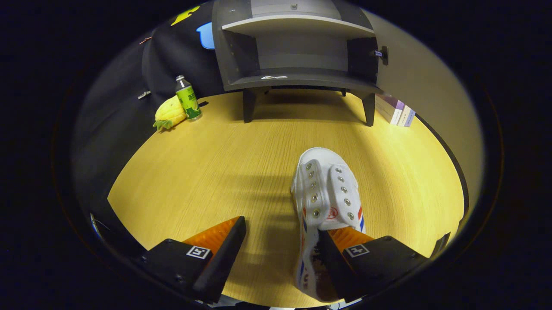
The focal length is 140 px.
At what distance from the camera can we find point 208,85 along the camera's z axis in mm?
547

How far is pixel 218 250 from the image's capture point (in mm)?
76

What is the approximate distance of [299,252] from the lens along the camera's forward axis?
0.139 metres

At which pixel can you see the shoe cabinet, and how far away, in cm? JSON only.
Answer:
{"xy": [297, 56], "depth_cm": 39.0}

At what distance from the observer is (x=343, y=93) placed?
45.7 centimetres

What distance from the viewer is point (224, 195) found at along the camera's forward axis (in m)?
0.208

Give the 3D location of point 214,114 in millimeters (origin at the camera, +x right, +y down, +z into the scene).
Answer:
(-221, -180, 423)

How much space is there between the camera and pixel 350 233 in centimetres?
9.2

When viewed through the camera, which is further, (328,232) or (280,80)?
(280,80)

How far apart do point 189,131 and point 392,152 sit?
0.551 metres

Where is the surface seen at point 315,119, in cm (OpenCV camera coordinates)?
(8.8, -11.6, 33.0)

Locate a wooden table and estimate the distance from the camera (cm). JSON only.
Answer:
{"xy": [207, 172], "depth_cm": 24.5}

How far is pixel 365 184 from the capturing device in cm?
19.2

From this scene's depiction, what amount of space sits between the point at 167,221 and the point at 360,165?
362mm

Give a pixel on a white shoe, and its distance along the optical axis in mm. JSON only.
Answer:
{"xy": [325, 193], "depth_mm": 122}

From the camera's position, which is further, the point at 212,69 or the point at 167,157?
the point at 212,69

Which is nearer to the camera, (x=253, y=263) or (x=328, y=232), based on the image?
(x=328, y=232)

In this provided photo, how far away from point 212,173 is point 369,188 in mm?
273

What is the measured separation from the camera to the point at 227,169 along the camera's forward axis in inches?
9.67

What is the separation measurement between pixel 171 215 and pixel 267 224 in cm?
17.6
